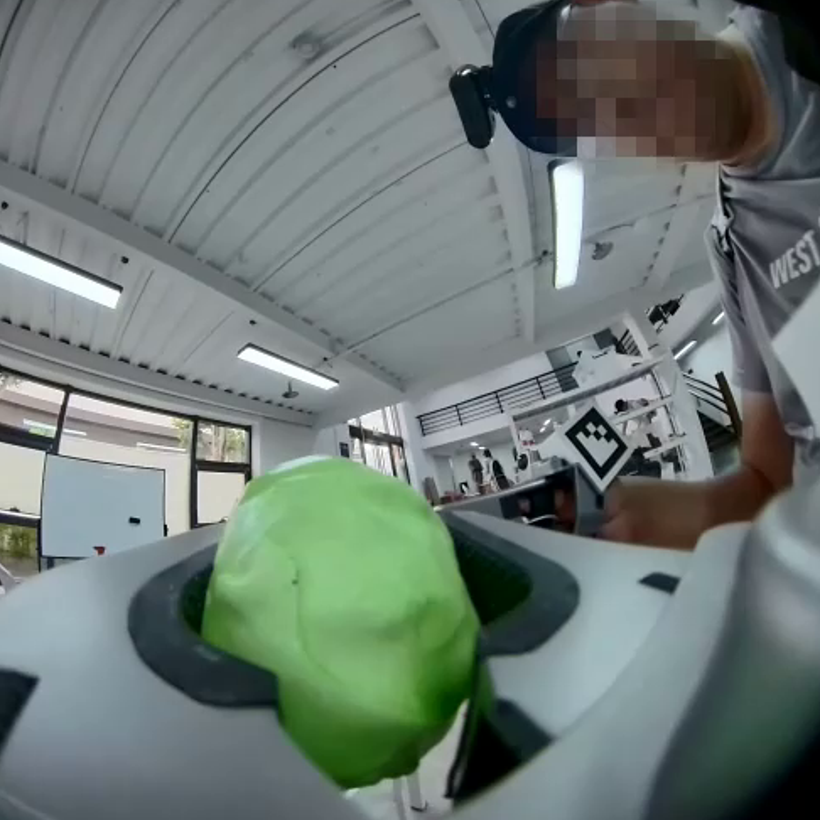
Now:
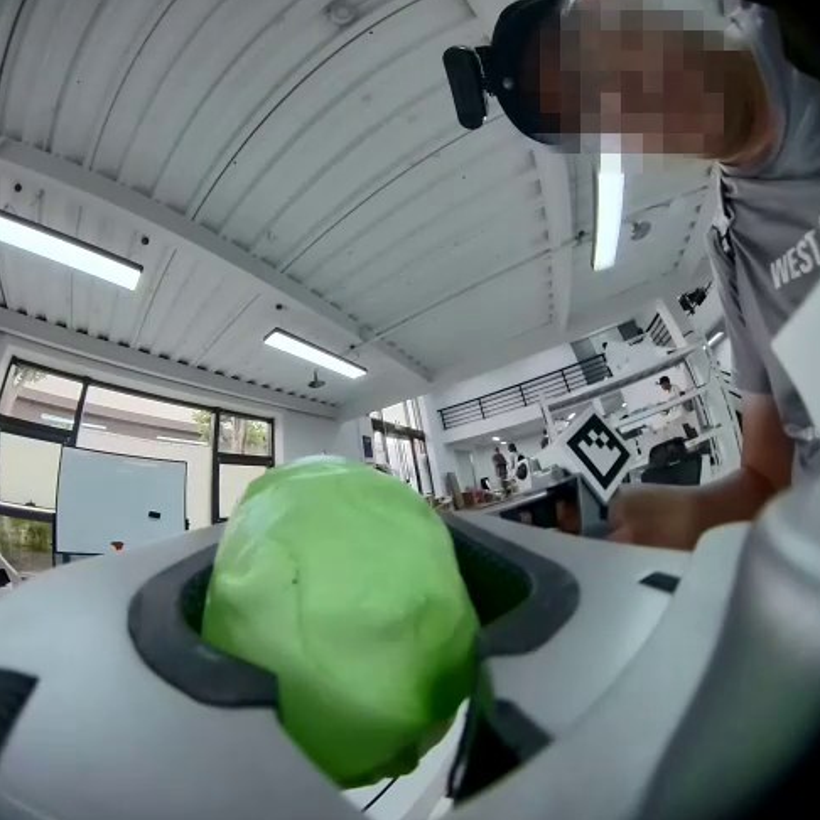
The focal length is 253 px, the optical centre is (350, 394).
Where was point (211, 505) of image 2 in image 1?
[189, 511]
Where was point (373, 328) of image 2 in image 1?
[345, 341]
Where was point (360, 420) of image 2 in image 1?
[337, 428]
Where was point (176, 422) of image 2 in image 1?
[156, 427]
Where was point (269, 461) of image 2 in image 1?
[246, 468]
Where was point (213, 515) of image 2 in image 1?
[191, 520]
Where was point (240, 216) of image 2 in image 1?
[214, 239]
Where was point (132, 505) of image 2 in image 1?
[113, 510]
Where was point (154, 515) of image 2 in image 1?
[134, 520]
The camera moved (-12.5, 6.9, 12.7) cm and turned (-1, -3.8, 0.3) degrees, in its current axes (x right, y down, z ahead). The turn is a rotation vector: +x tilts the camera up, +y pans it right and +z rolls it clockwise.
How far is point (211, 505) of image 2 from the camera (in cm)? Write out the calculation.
In image 1: (189, 511)
Lens distortion: too large to triangulate
Estimated depth ≈ 289.4 cm
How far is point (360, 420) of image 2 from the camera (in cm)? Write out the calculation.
In image 1: (337, 428)
Lens distortion: small
With the camera's turn undone = (337, 428) rotated by (1, 3.8, -0.3) degrees = (354, 423)
Shift in x = 354 − 360 = -6 px, too small to triangulate
Estimated depth ≈ 560.1 cm
